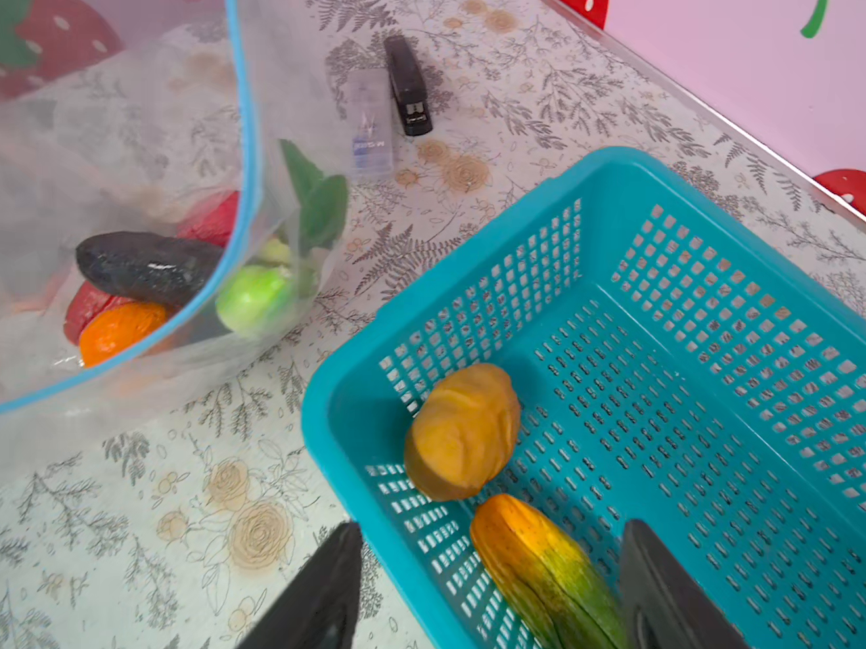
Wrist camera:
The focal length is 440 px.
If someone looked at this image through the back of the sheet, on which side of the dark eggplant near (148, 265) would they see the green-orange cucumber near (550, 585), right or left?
left

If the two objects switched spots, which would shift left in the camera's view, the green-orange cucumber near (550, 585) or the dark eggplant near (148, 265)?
the green-orange cucumber

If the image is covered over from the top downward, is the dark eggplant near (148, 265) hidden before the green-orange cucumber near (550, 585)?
yes

